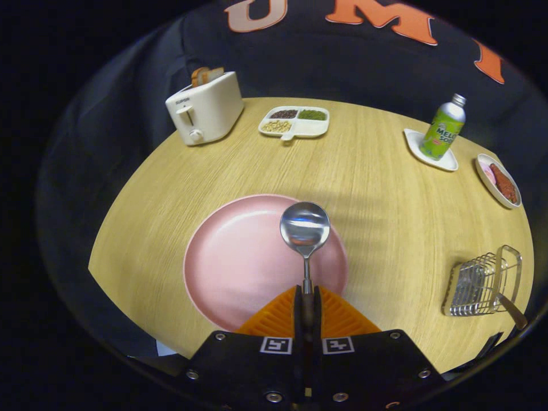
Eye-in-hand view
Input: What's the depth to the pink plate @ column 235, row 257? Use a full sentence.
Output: From the viewpoint of this photo, the pink plate @ column 235, row 257 is 0.239 m away.
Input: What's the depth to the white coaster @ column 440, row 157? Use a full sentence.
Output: From the viewpoint of this photo, the white coaster @ column 440, row 157 is 0.293 m away.
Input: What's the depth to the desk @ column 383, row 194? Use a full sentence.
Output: From the viewpoint of this photo, the desk @ column 383, row 194 is 0.279 m away.
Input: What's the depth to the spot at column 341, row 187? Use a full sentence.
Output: From the viewpoint of this photo, the spot at column 341, row 187 is 0.301 m away.
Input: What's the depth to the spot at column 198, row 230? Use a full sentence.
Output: From the viewpoint of this photo, the spot at column 198, row 230 is 0.240 m away.
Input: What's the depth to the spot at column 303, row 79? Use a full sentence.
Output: From the viewpoint of this photo, the spot at column 303, row 79 is 0.575 m away.
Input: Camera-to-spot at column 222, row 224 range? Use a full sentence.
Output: From the viewpoint of this photo, the spot at column 222, row 224 is 0.262 m away.
